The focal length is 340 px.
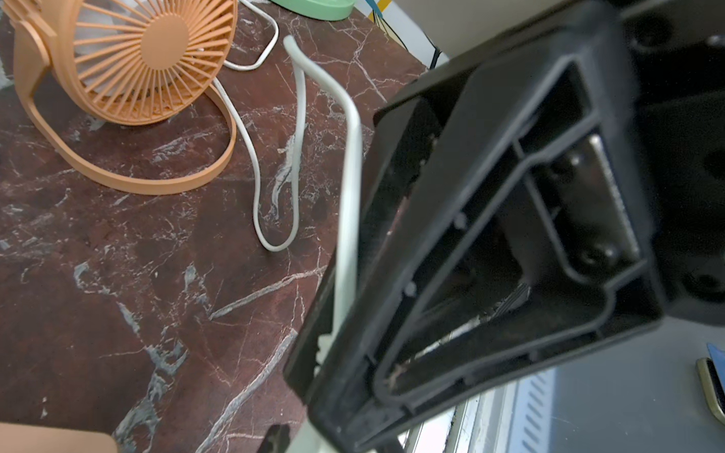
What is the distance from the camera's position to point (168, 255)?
0.744 feet

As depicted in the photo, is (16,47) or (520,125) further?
(16,47)

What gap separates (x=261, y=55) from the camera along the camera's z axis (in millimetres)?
395

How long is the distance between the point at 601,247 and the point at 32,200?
0.293 m

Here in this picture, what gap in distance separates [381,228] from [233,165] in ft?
0.795

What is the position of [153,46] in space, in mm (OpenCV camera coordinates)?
(-135, -109, 213)

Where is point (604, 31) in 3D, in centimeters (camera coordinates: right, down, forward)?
(4.2, -3.2, 6.7)

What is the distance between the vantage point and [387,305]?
0.067 m

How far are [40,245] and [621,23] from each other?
279 millimetres

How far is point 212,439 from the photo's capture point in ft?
0.608

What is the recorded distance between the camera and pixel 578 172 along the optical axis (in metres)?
0.072

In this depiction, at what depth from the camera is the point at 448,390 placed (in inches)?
3.03

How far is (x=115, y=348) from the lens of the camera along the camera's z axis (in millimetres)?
184

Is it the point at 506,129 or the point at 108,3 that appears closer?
the point at 506,129

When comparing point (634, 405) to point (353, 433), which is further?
point (634, 405)

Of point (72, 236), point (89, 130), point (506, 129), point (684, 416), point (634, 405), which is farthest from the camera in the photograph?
point (684, 416)

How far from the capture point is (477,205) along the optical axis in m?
0.069

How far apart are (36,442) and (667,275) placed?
22.5 cm

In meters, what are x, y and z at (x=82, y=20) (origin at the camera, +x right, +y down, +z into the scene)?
(-0.146, -0.101, 0.169)

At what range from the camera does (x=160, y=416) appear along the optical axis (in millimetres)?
179

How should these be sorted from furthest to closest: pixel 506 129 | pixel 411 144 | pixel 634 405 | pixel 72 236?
pixel 634 405
pixel 72 236
pixel 411 144
pixel 506 129

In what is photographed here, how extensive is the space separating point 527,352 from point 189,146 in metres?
0.290

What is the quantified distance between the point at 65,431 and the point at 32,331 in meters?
0.069
